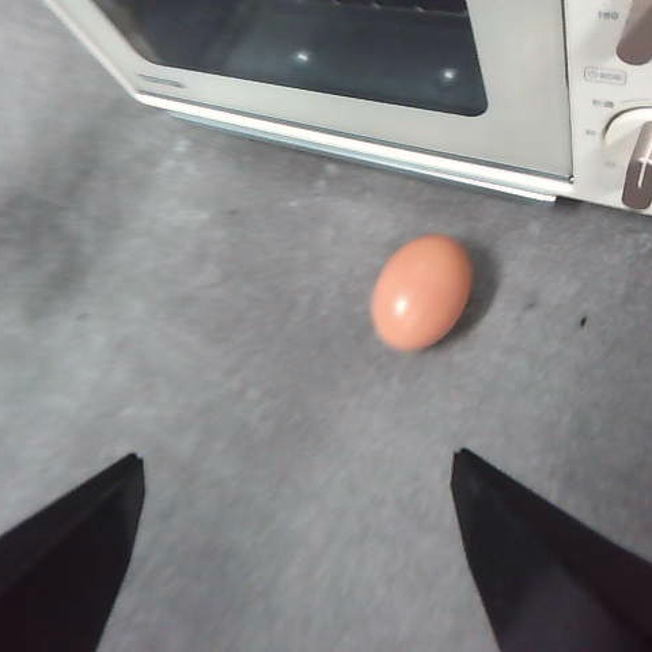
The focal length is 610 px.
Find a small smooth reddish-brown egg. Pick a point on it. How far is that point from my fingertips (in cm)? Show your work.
Where the fingertips would meet: at (302, 471), depth ~ 12.3 cm
Small smooth reddish-brown egg: at (421, 291), depth ~ 28.3 cm
Ahead = object depth - fingertip depth = 28.3 - 12.3 = 16.0 cm
Right of the fingertips ~ 5.6 cm
Down from the fingertips ~ -4.5 cm
Total distance = sqrt(ahead**2 + right**2 + down**2) = sqrt(16.0**2 + 5.6**2 + (-4.5)**2) = 17.5 cm
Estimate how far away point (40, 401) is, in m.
0.40
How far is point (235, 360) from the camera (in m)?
0.35
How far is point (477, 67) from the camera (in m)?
0.24
